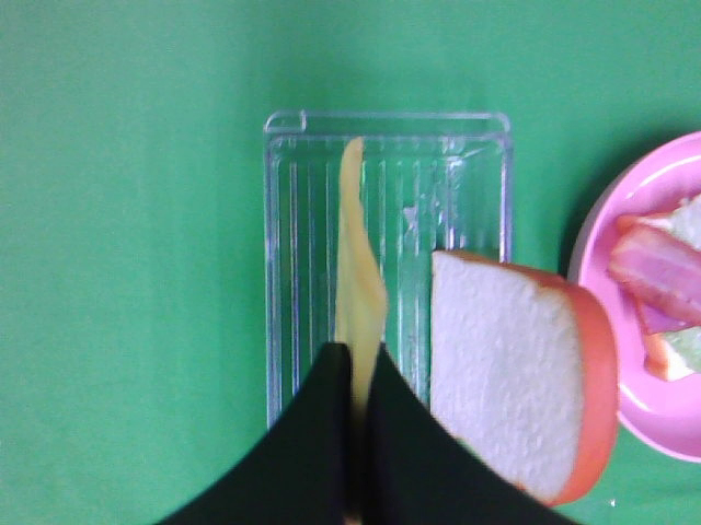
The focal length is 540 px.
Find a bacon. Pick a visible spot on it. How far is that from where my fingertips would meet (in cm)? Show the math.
Where the fingertips would meet: pixel (348, 380), depth ≈ 12.1 cm
Bacon: pixel (655, 267), depth ≈ 33.6 cm
Forward = object depth - fingertip depth = 33.6 - 12.1 = 21.5 cm
Right of the fingertips ≈ 18.9 cm
Down from the fingertips ≈ -1.4 cm
Total distance = √(forward² + right² + down²) = √(21.5² + 18.9² + (-1.4)²) = 28.7 cm
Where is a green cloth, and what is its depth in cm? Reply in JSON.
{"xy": [137, 104], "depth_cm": 30.6}
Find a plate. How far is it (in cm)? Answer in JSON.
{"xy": [661, 410], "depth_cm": 36.6}
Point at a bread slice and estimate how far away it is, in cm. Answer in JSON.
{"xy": [524, 382], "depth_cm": 25.0}
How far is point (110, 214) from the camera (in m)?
0.31
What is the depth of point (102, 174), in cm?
30.5
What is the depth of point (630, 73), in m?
0.36
